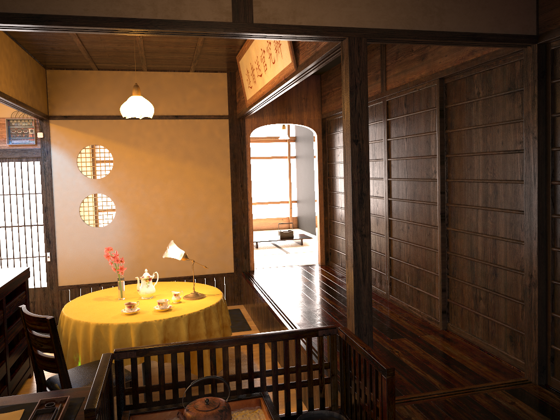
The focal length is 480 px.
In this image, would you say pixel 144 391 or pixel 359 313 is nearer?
pixel 144 391

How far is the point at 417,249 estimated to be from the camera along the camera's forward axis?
168 inches

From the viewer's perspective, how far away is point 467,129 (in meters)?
3.54

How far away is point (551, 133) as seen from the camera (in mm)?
2781

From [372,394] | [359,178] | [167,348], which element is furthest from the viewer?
[359,178]

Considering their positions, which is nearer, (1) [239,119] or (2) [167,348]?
(2) [167,348]

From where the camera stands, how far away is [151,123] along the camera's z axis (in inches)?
238

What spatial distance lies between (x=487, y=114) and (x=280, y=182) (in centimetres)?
1193

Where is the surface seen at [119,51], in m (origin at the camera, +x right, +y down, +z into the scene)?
(-1.67, -1.50, 5.03)

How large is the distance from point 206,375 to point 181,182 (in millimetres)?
2962

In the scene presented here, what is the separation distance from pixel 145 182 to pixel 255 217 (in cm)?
899

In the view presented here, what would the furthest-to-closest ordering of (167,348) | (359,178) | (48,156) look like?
1. (48,156)
2. (359,178)
3. (167,348)

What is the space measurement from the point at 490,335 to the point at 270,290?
252 centimetres

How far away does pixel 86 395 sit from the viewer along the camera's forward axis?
2177 mm

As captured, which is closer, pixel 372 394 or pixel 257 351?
pixel 372 394

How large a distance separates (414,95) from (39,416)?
3556 millimetres

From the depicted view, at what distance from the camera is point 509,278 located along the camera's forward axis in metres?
3.19

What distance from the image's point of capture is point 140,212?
6.06 meters

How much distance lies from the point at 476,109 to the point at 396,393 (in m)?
2.01

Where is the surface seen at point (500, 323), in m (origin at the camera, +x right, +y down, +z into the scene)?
(1.49, 0.86, 3.28)

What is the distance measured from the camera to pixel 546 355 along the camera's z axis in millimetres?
2880

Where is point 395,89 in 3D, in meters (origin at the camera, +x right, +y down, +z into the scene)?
(1.06, -0.98, 4.48)

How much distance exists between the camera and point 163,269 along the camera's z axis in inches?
242
